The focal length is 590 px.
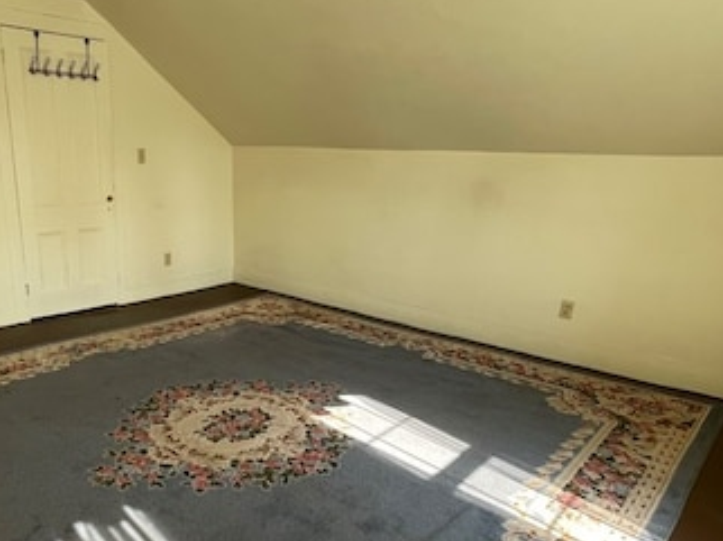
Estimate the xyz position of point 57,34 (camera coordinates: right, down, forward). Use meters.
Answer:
(-2.17, -1.66, 4.06)

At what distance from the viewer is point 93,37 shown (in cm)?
430

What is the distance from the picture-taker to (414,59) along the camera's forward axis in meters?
3.68

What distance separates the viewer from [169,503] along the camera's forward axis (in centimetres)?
212

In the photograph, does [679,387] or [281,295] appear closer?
[679,387]

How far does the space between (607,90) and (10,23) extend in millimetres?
3623

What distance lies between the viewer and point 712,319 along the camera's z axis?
3731 millimetres

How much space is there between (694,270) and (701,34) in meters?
1.35

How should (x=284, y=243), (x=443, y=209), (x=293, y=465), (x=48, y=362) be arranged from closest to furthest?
(x=293, y=465)
(x=48, y=362)
(x=443, y=209)
(x=284, y=243)

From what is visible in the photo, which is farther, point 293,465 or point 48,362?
point 48,362

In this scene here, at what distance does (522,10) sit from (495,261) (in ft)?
5.56

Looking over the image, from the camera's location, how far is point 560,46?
10.7ft

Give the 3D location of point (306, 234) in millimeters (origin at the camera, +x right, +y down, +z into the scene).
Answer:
(-531, -289, 5239)

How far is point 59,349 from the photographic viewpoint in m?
3.61

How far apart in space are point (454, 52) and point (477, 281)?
1.59 m

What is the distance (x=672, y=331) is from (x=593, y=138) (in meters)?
1.20

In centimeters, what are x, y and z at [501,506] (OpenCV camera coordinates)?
(53, 94, 241)

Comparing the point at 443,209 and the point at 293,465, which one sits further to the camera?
the point at 443,209

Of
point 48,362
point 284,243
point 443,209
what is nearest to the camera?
point 48,362

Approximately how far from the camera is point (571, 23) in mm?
3102

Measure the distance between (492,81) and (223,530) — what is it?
280 cm

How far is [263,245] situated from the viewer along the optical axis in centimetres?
554

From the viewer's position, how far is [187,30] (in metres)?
4.11
